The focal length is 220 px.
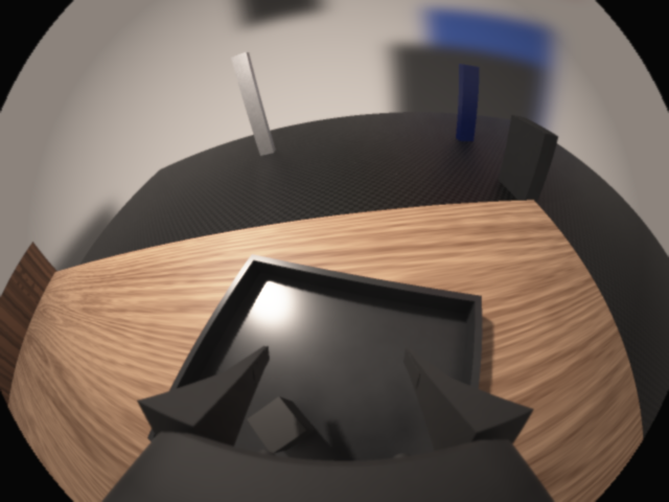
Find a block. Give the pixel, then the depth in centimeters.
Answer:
(280, 425), 11.2 centimeters

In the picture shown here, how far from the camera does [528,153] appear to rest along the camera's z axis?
1198mm

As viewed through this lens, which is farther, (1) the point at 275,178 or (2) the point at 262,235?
(1) the point at 275,178

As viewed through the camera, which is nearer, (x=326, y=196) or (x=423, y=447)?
(x=423, y=447)

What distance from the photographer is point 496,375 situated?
0.435 ft

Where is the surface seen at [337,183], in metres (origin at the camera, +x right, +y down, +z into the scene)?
(0.023, -0.603, 1.953)

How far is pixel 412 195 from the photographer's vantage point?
1.682m

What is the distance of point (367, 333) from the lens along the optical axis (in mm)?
182

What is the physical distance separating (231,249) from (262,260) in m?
0.091

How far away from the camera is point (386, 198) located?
1695 millimetres

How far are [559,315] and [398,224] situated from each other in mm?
228

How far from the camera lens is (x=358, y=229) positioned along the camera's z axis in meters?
0.278

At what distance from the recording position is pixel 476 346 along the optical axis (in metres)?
0.134

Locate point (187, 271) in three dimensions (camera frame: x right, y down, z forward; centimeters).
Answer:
(-20.9, 2.9, 27.3)

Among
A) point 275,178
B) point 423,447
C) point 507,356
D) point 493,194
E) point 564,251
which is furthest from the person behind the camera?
point 275,178

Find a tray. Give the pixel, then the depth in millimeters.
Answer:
[338, 354], 173 millimeters

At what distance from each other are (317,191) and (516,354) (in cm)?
188.8

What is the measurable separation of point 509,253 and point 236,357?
0.317 metres

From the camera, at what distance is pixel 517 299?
0.173 m
